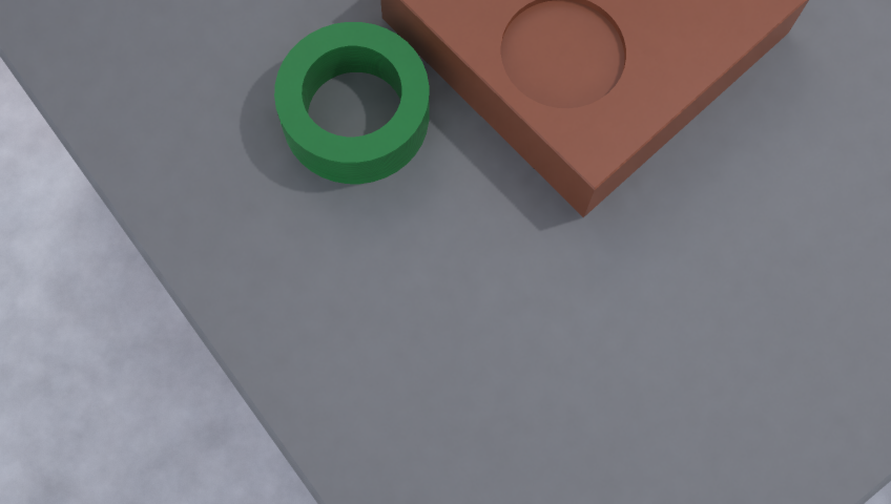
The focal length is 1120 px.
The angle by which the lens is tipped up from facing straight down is 17 deg.
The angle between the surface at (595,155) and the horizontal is 0 deg.
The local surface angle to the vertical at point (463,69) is 1 deg.
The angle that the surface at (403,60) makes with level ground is 0 deg.
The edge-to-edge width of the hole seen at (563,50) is 0.04 m.
